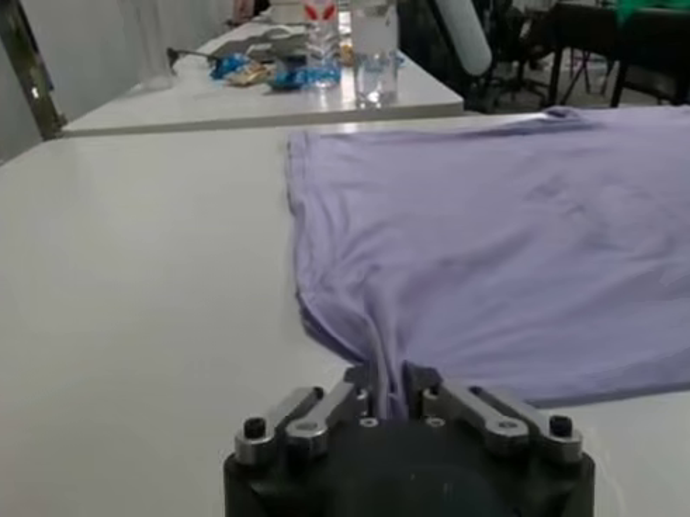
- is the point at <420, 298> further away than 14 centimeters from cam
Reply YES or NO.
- YES
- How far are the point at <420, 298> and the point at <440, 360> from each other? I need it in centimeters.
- That's roughly 4.0 centimeters.
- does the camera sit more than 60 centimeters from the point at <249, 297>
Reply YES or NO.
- NO
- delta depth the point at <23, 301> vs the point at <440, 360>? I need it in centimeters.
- 4.8 centimeters farther.
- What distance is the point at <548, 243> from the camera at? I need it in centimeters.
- 32.0 centimeters from the camera.
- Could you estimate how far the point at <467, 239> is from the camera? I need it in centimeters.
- It's roughly 33.2 centimeters from the lens.
